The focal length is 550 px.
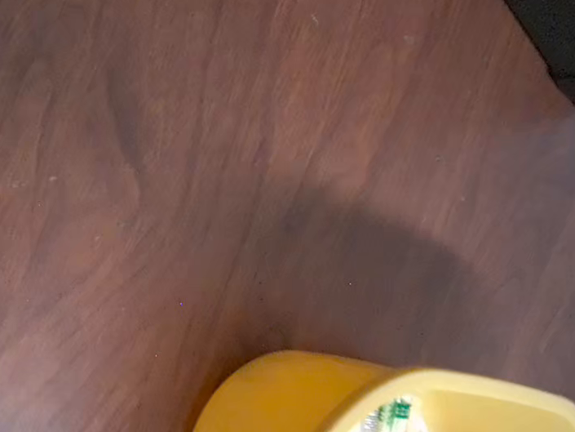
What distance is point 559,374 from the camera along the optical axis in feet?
1.146

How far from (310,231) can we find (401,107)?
0.062 metres

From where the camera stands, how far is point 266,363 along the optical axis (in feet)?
0.625

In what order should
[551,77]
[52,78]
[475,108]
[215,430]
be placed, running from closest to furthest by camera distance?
1. [52,78]
2. [215,430]
3. [475,108]
4. [551,77]

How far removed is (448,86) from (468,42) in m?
0.019

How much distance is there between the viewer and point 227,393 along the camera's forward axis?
18.5 cm

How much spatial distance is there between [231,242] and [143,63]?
0.211 feet

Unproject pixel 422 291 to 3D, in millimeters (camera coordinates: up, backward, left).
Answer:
(-33, -266, -56)

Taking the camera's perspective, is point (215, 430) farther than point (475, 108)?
No

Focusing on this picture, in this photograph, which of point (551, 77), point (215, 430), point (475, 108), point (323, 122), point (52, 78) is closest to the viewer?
point (52, 78)

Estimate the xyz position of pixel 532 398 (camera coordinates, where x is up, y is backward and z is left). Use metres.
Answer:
(-0.061, -0.216, -0.082)

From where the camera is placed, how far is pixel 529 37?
291mm

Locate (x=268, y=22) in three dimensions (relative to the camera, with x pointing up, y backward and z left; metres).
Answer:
(0.061, -0.198, 0.009)

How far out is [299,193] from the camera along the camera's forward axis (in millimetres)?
214

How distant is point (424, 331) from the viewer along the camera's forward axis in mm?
270

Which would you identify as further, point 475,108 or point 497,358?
point 497,358

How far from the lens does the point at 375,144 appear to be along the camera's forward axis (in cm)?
23.7

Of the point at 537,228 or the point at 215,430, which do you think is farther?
the point at 537,228

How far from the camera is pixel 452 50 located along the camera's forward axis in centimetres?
26.0

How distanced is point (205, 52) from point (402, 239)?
11.8 centimetres

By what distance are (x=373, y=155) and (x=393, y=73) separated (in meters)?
0.030

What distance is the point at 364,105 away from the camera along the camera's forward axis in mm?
231

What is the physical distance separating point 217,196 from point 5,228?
0.240 ft
